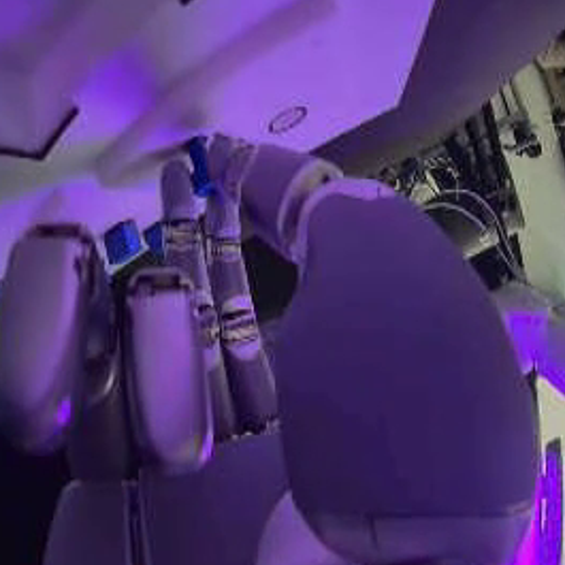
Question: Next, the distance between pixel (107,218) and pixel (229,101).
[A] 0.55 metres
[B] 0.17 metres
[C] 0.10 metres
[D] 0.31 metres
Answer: [C]

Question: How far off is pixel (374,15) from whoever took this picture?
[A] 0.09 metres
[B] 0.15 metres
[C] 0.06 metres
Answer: [A]

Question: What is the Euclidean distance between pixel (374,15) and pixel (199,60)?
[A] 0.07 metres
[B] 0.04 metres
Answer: [A]

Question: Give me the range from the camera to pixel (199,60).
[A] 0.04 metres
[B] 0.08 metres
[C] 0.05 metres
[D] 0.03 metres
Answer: [B]

